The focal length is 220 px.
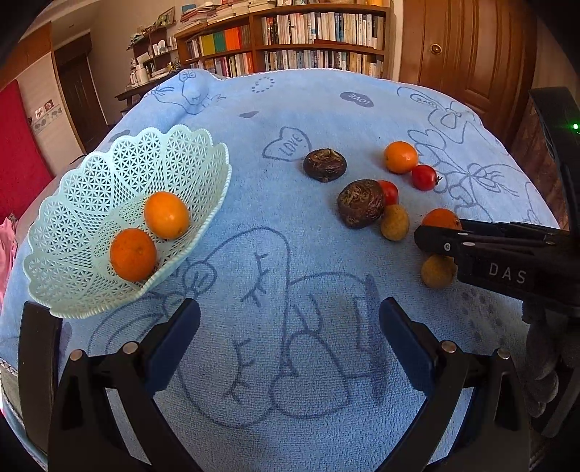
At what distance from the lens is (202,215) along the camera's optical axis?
173mm

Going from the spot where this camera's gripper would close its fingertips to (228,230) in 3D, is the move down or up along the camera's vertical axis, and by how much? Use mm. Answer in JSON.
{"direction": "up", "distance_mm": 41}

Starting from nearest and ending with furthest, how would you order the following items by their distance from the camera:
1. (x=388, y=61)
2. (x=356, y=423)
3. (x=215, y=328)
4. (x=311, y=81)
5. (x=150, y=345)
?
(x=150, y=345) → (x=356, y=423) → (x=215, y=328) → (x=311, y=81) → (x=388, y=61)

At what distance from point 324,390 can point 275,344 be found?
0.133ft

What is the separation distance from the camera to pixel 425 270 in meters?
0.135

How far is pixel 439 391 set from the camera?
0.042 m

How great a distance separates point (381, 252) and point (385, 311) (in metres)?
0.070

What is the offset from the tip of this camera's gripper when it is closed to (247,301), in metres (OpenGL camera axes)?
(-0.025, -0.006, -0.008)

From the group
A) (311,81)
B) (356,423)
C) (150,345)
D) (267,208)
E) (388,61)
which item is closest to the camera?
(150,345)

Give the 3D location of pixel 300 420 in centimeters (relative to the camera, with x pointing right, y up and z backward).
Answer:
(0.7, -10.0, -9.2)

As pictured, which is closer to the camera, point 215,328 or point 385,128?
point 215,328

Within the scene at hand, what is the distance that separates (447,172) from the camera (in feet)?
0.725

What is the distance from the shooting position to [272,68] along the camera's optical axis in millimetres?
1154

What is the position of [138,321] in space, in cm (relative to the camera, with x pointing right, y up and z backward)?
(-10.7, -6.0, -12.6)

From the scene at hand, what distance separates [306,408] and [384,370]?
0.163ft

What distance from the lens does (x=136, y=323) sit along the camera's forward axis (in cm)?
12.5

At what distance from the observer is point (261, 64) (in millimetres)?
1141

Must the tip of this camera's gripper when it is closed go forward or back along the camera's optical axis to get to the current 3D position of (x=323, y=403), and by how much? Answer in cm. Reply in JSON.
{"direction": "back", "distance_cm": 3.4}

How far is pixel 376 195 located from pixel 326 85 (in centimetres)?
37.7

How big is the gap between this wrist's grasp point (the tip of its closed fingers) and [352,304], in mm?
43

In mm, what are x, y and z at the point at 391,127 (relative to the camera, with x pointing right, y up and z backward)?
(159, 168, -283)

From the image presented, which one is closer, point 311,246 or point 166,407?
point 166,407

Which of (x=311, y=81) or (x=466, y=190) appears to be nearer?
(x=466, y=190)

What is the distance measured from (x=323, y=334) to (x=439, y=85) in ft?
4.797

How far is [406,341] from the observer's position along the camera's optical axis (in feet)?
0.246

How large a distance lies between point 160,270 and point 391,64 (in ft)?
4.801

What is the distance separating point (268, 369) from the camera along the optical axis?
0.364 ft
